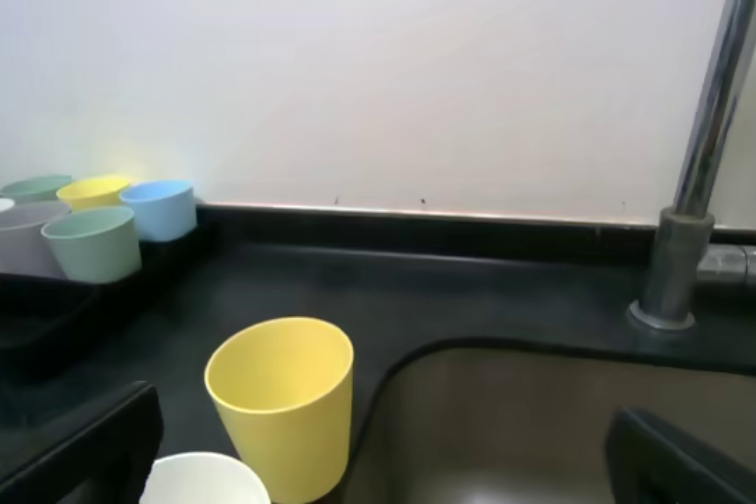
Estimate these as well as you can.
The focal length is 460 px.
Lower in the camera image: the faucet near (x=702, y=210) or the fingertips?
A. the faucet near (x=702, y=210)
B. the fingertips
B. the fingertips
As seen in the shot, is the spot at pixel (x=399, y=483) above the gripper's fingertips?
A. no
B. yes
A. no
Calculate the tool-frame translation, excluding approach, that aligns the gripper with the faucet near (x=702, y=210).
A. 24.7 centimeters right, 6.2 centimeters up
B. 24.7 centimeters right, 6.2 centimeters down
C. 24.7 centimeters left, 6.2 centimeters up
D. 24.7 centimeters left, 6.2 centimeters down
B. 24.7 centimeters right, 6.2 centimeters down
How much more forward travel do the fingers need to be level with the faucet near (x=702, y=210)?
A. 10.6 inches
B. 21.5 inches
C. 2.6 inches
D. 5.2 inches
A. 10.6 inches
